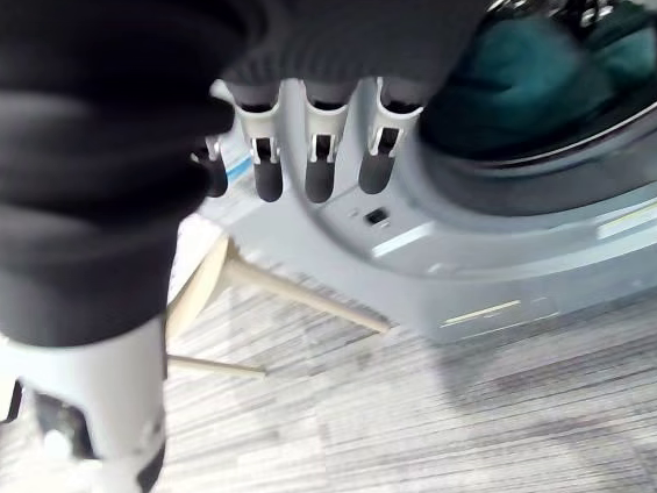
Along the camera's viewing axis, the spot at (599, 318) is 48 cm out.
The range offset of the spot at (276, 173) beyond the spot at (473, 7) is 9 cm.
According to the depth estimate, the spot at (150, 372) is 7 cm from the camera.
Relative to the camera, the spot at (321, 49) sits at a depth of 7 cm.
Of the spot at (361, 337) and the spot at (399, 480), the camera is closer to the spot at (399, 480).
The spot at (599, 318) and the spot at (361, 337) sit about 35 cm from each other.
